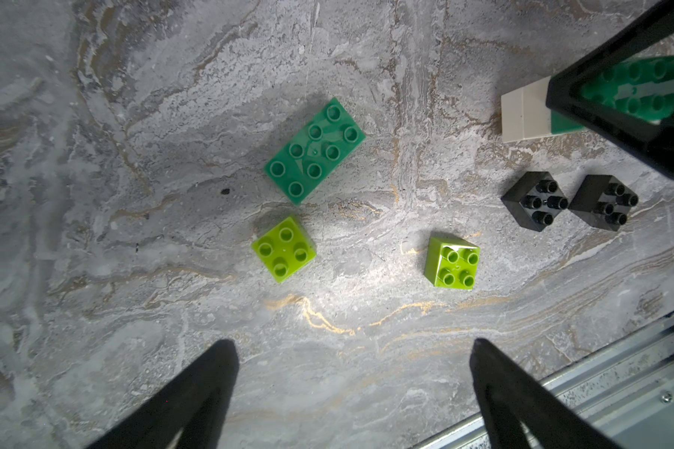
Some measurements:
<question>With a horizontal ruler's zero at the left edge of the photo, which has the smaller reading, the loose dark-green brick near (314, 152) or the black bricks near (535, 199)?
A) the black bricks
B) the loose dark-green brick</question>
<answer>B</answer>
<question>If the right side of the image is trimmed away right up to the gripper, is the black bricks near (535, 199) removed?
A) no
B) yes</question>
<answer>B</answer>
